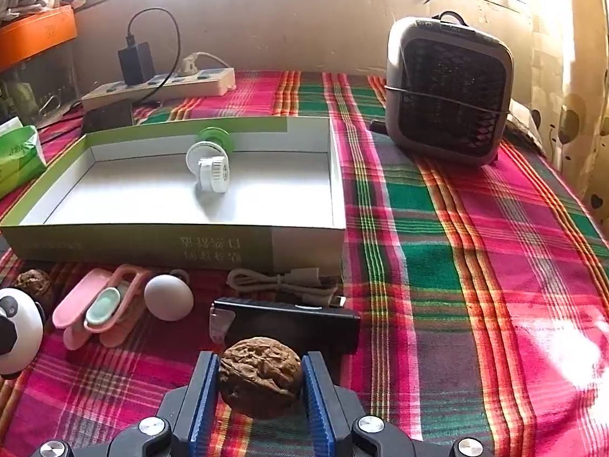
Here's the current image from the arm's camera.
[INFO] the small grey heater @ column 448, row 75 vs the walnut @ column 260, row 372 farther: small grey heater
[INFO] object width the walnut @ column 260, row 372 (centimetres): 2.8
[INFO] the walnut @ column 260, row 372 → the small grey heater @ column 448, row 75 length (centimetres): 27.7
